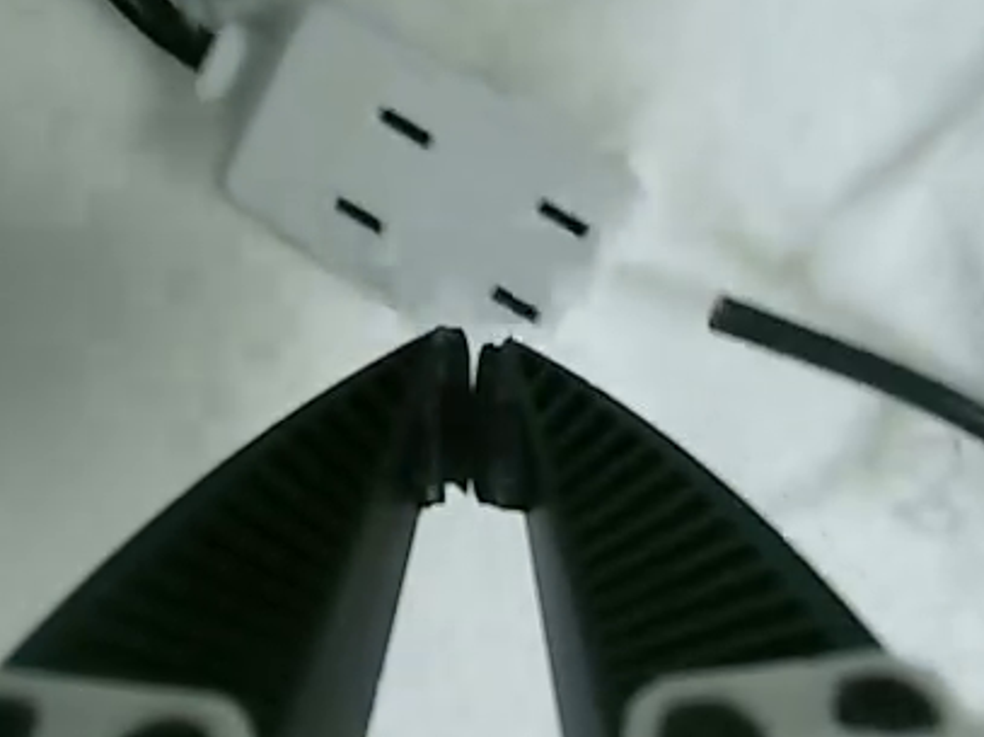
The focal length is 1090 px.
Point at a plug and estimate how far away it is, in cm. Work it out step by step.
Pixel: (433, 189)
Endpoints: (254, 100), (591, 268)
Apparent size = sqrt((591 - 254)^2 + (268 - 100)^2) = 377 px
Actual size: about 5.2 cm
Distance from the camera = focal length * actual size / apparent size = 1090 * 5.2 / 377 = 15.0 cm
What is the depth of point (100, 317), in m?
0.152
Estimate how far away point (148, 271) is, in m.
0.152
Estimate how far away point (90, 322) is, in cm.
15.2
